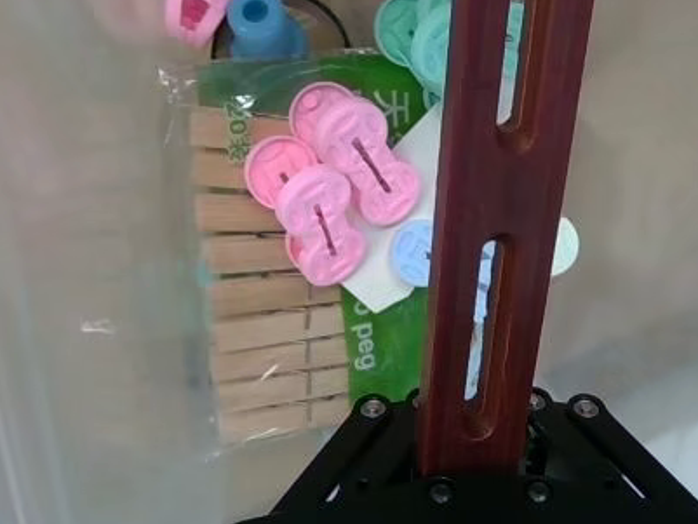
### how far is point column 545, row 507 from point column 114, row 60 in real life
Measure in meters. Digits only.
0.239

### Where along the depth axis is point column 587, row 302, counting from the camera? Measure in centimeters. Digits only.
34.9

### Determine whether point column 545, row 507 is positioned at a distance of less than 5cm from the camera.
No.

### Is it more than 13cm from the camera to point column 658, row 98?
Yes.

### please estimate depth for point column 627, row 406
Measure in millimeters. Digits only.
364

